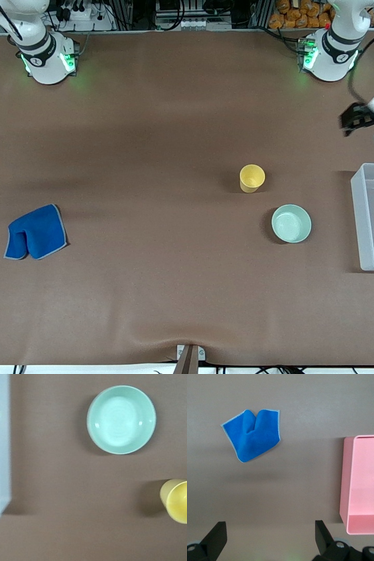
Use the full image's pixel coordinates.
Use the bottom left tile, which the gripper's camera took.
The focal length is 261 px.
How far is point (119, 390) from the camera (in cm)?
47.1
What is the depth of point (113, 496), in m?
0.532
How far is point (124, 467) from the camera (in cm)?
52.0
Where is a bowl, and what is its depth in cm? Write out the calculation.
Pixel: (121, 420)
Edges: (86, 420), (156, 420)
Apparent span = 156 - 86 = 70 px
Physical span ~ 12.5 cm
Distance from the camera = focal length * physical span / apparent span = 261 * 12.5 / 70 = 46.6 cm
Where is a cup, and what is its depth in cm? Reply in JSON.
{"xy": [186, 501], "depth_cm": 49.1}
